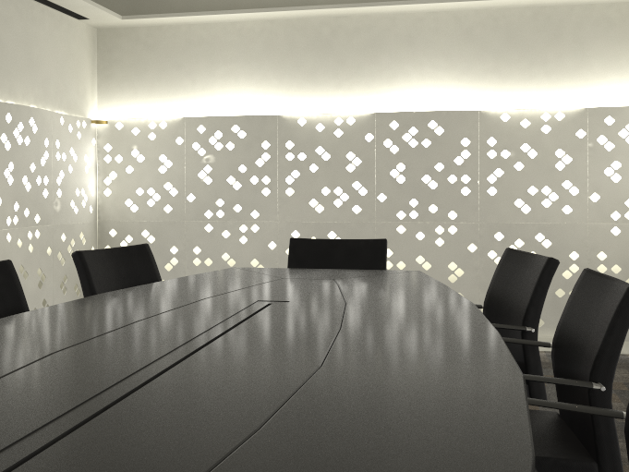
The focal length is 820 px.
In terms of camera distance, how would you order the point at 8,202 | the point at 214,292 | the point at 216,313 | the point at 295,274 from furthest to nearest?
the point at 8,202
the point at 295,274
the point at 214,292
the point at 216,313

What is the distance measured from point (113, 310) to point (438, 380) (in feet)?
3.37

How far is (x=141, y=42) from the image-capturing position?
5233mm

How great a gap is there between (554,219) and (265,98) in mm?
1877

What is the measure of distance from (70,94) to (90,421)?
13.6ft

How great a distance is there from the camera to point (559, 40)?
480 cm

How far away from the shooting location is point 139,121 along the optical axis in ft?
16.9

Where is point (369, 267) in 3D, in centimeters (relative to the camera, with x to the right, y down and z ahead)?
(23, 13, 340)

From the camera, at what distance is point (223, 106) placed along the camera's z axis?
17.0ft

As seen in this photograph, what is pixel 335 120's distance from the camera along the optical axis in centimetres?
505

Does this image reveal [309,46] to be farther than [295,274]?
Yes

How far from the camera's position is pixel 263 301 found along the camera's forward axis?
7.54 feet

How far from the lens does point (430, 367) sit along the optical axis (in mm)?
1477

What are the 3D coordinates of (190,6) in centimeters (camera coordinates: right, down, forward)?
(-79, -147, 517)

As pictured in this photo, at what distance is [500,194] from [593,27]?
111cm

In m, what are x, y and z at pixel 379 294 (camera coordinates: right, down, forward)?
(0.19, 0.17, 2.45)

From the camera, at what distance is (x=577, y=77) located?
4801 mm

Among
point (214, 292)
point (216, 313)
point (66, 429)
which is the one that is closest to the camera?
point (66, 429)

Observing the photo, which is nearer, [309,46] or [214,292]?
[214,292]

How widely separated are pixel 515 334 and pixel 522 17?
2754 mm

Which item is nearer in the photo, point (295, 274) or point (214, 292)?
point (214, 292)

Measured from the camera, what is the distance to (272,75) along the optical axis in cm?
510

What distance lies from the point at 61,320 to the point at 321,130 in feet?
10.4
